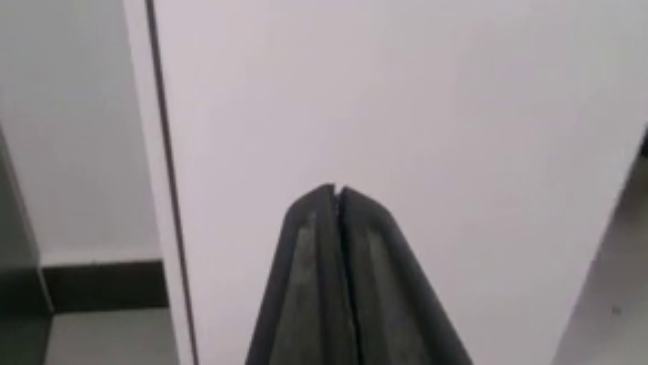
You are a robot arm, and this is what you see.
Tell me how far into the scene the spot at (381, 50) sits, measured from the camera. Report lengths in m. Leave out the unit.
0.352
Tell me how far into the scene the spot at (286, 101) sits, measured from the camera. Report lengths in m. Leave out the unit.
0.364
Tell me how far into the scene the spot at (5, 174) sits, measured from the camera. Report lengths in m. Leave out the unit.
0.690
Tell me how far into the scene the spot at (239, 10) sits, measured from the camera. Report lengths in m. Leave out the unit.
0.335
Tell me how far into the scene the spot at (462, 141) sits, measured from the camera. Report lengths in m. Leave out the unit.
0.386
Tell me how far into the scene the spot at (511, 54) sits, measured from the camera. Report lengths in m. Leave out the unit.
0.358
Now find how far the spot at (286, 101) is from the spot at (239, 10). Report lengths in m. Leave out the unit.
0.052
